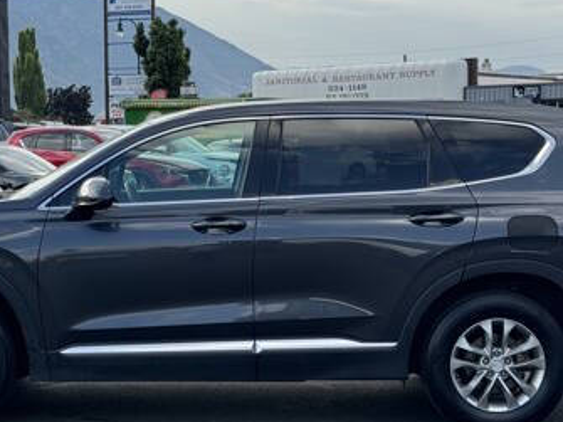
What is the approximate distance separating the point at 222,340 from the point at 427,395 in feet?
4.84

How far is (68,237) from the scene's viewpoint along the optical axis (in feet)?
22.6

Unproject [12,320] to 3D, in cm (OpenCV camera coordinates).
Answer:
(-145, 59, 703)

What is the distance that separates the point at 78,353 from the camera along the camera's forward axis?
6877 mm

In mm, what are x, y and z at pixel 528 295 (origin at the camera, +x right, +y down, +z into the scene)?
(1324, 452, 7124)

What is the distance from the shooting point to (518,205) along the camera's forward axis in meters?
7.00

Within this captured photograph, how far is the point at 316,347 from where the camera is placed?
6.84 meters

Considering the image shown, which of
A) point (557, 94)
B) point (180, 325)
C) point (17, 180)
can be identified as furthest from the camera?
point (557, 94)

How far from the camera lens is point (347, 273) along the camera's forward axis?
6.87m

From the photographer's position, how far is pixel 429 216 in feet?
22.8

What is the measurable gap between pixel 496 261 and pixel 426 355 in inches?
24.1

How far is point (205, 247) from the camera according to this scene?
6.86 metres

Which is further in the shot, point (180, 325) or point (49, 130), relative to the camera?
point (49, 130)

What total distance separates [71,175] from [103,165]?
0.59ft

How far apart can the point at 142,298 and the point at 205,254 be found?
0.41 metres

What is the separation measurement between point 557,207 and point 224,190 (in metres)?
1.75

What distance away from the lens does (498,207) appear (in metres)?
6.99

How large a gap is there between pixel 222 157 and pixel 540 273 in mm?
1778

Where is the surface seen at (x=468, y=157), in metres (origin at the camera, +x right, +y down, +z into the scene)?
(0.99, -0.29, 7.11)

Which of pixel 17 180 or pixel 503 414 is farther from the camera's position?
pixel 17 180

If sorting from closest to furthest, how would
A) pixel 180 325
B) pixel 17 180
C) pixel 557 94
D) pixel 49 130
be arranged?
pixel 180 325
pixel 17 180
pixel 49 130
pixel 557 94

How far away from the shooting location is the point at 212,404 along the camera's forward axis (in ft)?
25.3

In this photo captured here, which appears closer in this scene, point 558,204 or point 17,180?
point 558,204
